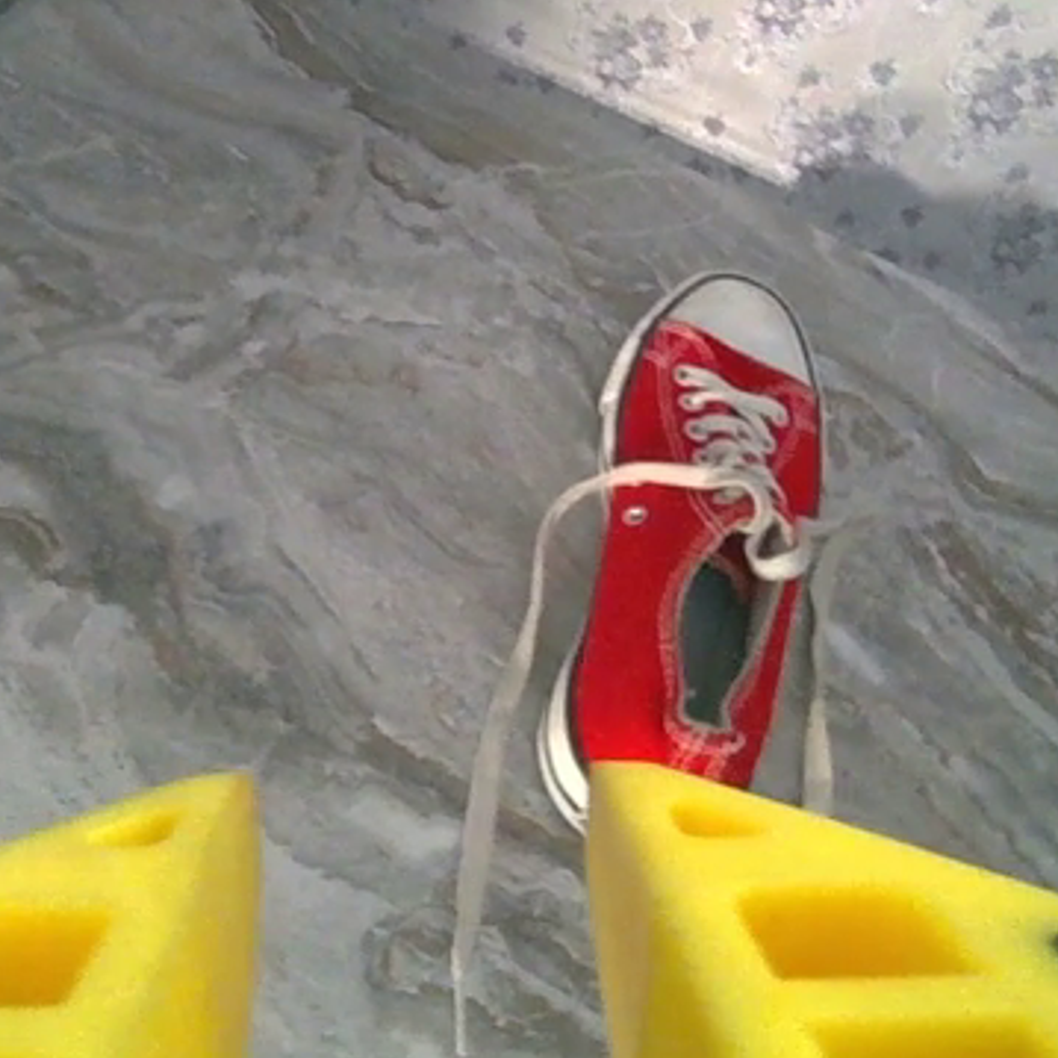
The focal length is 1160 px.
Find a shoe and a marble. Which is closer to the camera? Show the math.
Shoe: at (667, 679), depth ≈ 33.9 cm
Marble: at (119, 443), depth ≈ 41.0 cm
Comparison: 33.9 < 41.0
Closer: shoe
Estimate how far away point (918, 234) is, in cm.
61.9
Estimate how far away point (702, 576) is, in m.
0.374
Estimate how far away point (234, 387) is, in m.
0.439
